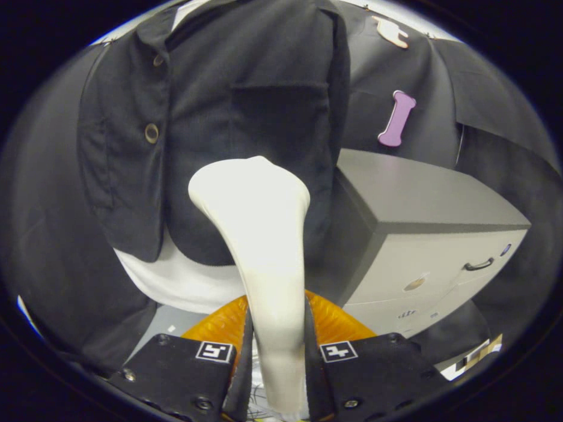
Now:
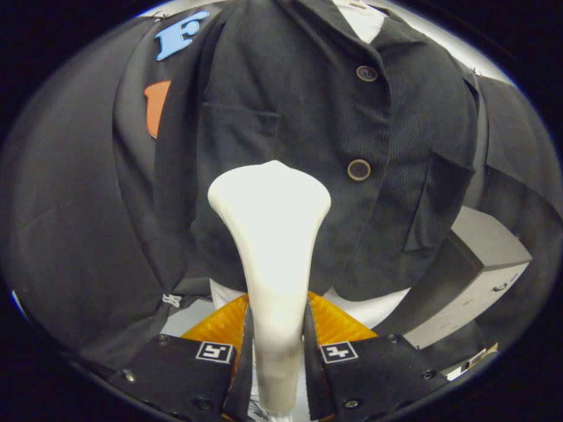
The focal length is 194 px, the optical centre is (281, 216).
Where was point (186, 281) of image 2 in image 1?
hidden
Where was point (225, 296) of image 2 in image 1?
[124, 259]
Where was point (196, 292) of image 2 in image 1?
hidden
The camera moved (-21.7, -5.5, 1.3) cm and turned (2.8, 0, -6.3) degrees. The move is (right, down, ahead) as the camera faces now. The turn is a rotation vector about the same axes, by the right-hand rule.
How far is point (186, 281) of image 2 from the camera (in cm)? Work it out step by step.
Same point in image 1: hidden, so can't triangulate
Estimated depth: about 106.9 cm
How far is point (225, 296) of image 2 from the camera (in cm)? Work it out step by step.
Same point in image 1: (124, 259)
Lens distortion: too large to triangulate
Estimated depth: about 23.5 cm
